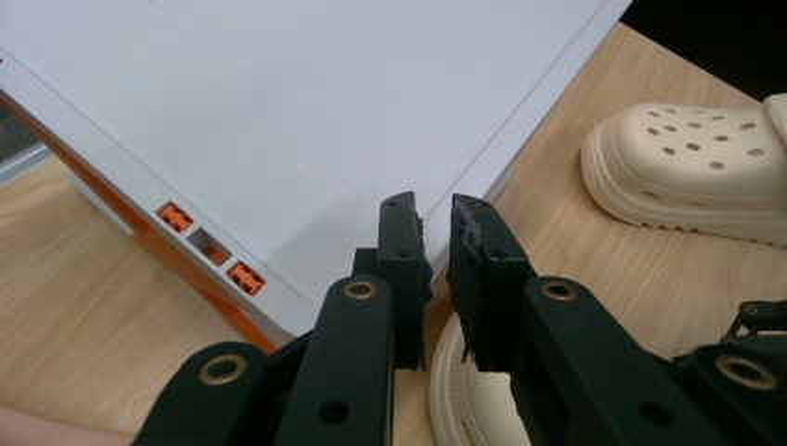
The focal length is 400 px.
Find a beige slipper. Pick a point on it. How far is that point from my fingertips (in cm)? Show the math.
Where the fingertips would meet: pixel (429, 230), depth ≈ 11.2 cm
Beige slipper: pixel (683, 164), depth ≈ 29.8 cm
Ahead = object depth − fingertip depth = 29.8 − 11.2 = 18.6 cm
Right of the fingertips ≈ 20.7 cm
Down from the fingertips ≈ -4.6 cm
Total distance = √(ahead² + right² + down²) = √(18.6² + 20.7² + (-4.6)²) = 28.2 cm
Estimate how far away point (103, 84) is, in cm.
10.8
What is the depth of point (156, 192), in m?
0.110
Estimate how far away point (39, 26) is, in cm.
11.7
